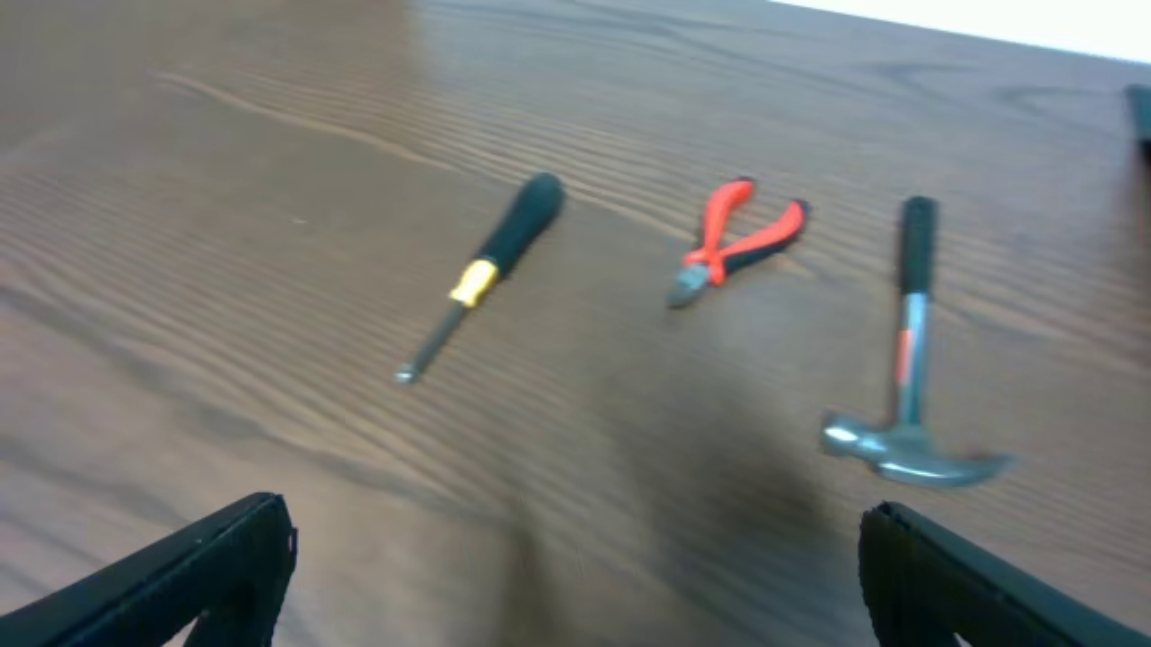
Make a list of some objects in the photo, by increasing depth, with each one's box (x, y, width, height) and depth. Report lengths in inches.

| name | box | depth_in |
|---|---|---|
| claw hammer | [820, 196, 193, 291] | 8.9 |
| red pliers | [667, 178, 142, 129] | 11.8 |
| black plastic part | [723, 199, 88, 76] | 11.8 |
| black plastic part | [901, 196, 36, 99] | 12.6 |
| black yellow screwdriver | [396, 173, 167, 212] | 12.6 |
| black plastic part | [477, 173, 88, 106] | 12.6 |

